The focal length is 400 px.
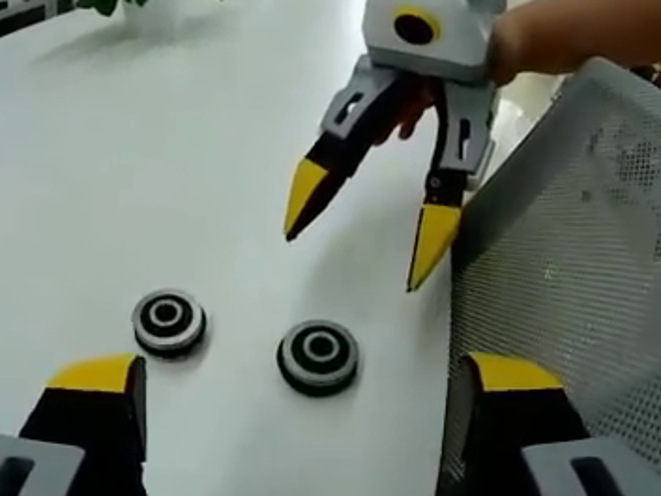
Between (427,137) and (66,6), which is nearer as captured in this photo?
(427,137)

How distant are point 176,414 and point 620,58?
40.5 cm

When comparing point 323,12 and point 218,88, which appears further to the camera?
point 323,12

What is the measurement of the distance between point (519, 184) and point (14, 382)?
38.5 centimetres

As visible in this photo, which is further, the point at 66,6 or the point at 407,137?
the point at 66,6

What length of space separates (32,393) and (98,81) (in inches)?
19.73

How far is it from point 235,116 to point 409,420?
0.373 m

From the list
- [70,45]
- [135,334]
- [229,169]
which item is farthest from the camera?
[70,45]

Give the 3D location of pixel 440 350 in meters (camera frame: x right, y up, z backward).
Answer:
(0.069, -0.067, -0.239)

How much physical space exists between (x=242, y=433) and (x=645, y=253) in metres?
0.237

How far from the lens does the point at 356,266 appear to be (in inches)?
11.25

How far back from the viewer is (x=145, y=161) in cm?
35.2

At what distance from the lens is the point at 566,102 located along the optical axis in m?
0.253

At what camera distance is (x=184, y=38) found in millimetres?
676

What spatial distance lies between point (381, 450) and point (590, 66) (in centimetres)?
29.3

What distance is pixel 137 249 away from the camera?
0.269m

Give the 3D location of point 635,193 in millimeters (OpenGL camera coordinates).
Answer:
(186, 24, -189)

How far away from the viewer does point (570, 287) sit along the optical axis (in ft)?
0.716

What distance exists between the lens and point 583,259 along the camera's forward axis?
8.50 inches

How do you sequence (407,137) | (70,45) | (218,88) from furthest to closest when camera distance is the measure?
(70,45) > (218,88) > (407,137)

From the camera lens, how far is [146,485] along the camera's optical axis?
15.6 centimetres

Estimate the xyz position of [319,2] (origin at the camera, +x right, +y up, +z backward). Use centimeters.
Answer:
(-3.3, 78.4, -110.5)

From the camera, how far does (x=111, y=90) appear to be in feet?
1.548
